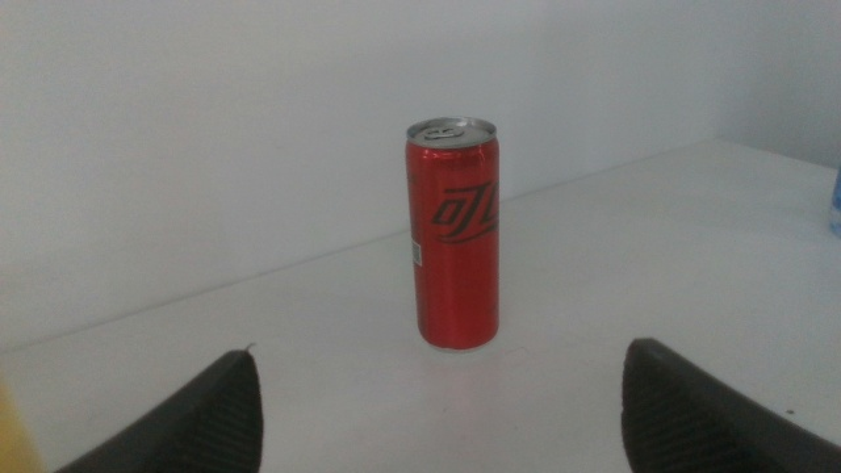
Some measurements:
For the fingertips to be even with the red can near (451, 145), the arm must advance 219 mm.
In the left-right direction, the red can is displaced from the claw by 13 mm right.
